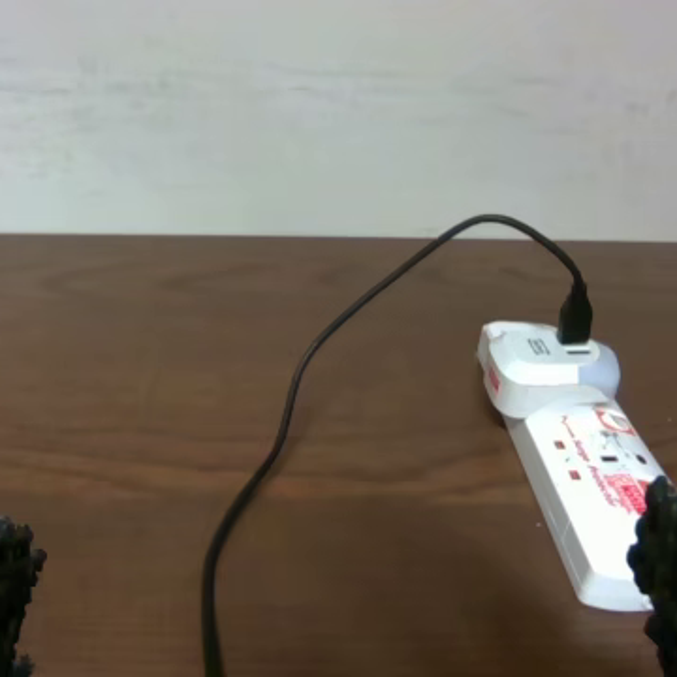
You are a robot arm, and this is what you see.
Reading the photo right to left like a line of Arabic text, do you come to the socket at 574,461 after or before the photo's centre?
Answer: Before.
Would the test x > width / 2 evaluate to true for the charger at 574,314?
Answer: Yes.
